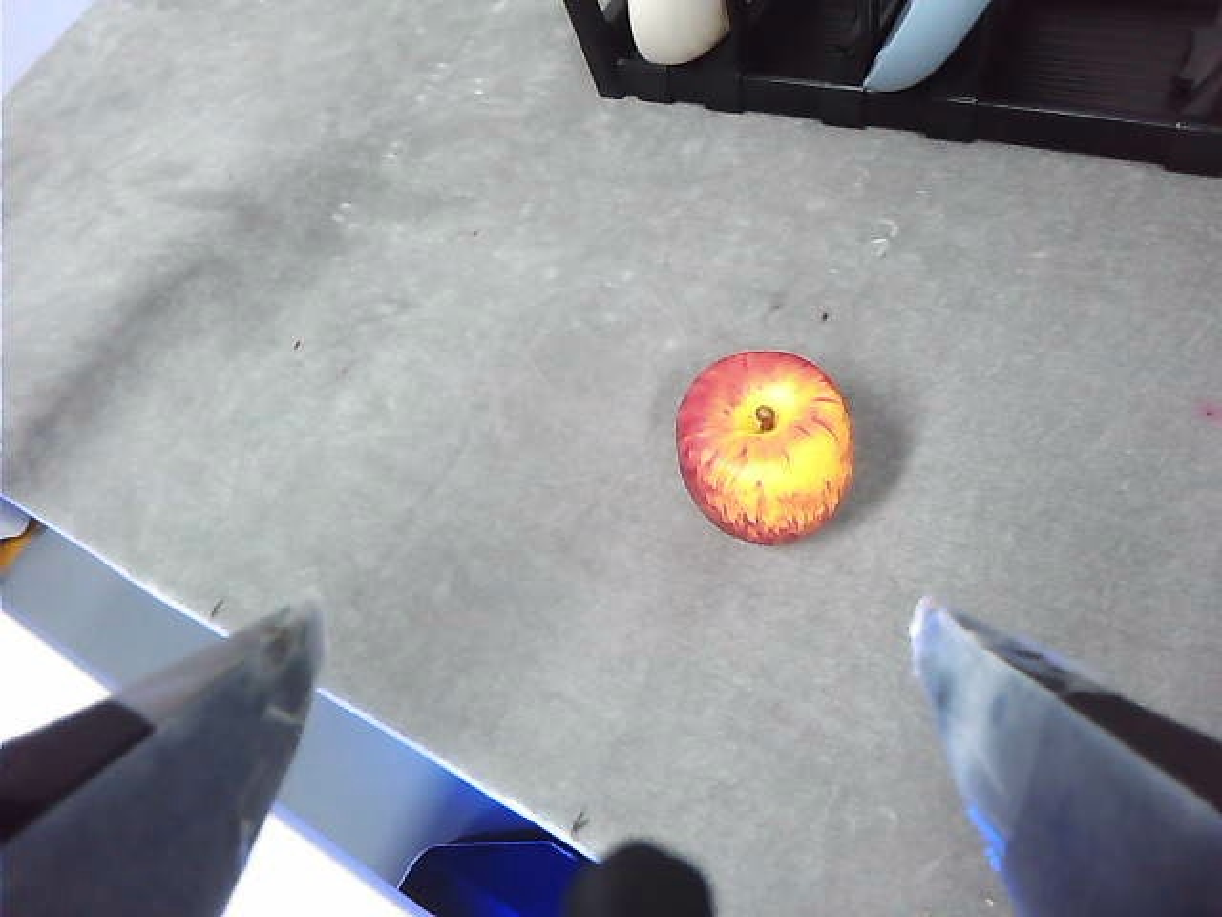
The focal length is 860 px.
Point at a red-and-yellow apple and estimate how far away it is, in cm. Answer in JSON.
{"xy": [766, 444], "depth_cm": 31.5}
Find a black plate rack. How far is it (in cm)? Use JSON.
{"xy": [995, 86], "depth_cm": 42.9}
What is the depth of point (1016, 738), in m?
0.106
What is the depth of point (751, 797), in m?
0.321
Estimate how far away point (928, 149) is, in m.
0.438
